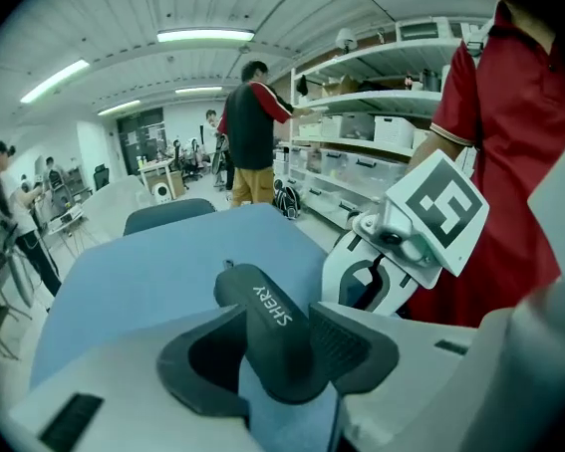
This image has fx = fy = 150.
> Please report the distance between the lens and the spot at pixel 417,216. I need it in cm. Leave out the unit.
9.7
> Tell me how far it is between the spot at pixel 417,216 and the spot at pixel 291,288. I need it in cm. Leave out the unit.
18.8
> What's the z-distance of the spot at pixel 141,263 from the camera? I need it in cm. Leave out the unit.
23.3
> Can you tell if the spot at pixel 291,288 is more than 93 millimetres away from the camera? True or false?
True.
